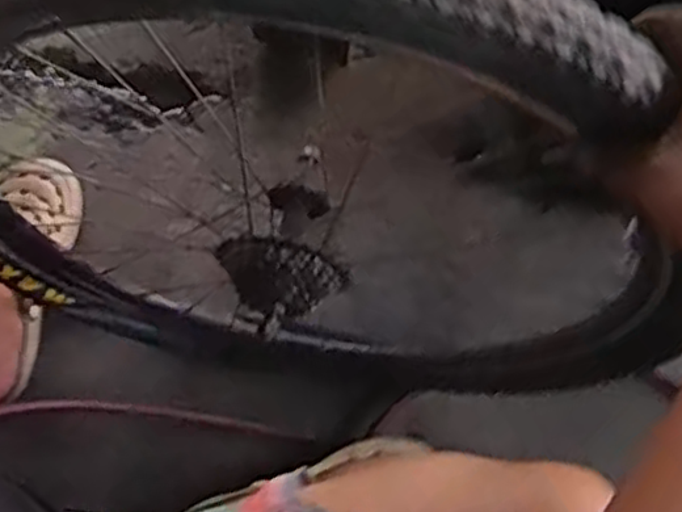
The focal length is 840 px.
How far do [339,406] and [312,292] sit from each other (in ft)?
1.08

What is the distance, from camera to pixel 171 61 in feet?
3.42

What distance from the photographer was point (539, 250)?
38.15 inches

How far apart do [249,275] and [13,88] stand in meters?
0.56

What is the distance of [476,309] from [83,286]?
1.404 ft

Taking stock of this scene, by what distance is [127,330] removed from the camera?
890mm

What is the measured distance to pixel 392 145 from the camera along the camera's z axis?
101.1 centimetres

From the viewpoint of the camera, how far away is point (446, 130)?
1.01m

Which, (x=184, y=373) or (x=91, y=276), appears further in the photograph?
(x=184, y=373)

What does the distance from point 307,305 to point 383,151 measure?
0.41 meters

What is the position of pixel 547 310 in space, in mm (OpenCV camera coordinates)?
(222, 58, 918)

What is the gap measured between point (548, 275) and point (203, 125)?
17.75 inches

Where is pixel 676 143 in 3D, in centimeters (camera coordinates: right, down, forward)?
(15.6, -5.2, 39.5)

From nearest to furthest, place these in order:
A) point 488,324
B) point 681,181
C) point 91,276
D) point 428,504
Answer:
point 681,181 → point 428,504 → point 91,276 → point 488,324

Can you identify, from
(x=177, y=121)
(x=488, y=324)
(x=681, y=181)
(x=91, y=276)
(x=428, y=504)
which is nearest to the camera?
(x=681, y=181)

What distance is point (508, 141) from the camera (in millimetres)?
1001

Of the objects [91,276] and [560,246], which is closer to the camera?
[91,276]

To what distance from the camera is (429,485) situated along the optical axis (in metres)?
0.50

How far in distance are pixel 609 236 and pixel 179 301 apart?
47.8 centimetres

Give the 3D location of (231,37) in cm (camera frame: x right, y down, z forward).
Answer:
(-13.9, -27.7, 104.6)

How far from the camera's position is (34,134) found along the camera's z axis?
39.92 inches

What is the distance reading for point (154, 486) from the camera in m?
0.84

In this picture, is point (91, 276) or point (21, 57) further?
point (21, 57)
